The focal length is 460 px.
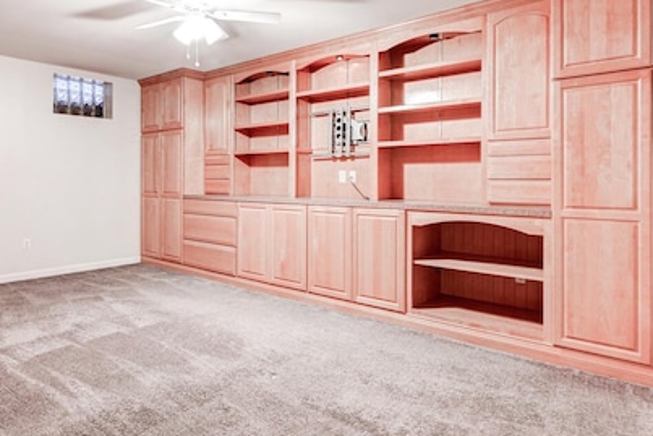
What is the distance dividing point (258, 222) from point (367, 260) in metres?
1.46

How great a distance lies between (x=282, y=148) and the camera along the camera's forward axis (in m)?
5.49

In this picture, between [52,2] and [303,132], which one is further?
[303,132]

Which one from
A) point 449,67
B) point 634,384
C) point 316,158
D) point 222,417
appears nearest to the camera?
point 222,417

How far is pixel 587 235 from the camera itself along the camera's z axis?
126 inches

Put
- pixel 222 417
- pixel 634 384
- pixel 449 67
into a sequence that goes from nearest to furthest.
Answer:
pixel 222 417
pixel 634 384
pixel 449 67

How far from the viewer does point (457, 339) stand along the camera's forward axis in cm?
382

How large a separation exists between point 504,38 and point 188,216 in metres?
4.22

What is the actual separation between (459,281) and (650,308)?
5.39ft

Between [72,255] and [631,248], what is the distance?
5.97m

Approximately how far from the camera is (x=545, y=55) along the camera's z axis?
11.8 feet

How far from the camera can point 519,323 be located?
3747 millimetres

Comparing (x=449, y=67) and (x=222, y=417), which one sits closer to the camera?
(x=222, y=417)

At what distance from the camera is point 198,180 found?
20.3 ft

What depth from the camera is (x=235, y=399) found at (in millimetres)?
2630

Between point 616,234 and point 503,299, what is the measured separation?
53.1 inches

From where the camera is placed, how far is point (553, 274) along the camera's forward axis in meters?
3.35

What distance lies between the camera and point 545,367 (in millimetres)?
3323

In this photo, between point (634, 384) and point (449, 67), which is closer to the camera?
point (634, 384)

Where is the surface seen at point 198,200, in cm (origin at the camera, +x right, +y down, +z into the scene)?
(-168, -24, 588)

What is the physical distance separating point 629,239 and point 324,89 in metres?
3.09

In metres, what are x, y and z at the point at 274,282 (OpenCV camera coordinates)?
(-0.59, 0.70, 5.09)

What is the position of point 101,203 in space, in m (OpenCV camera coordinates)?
(-3.17, -0.21, 6.21)
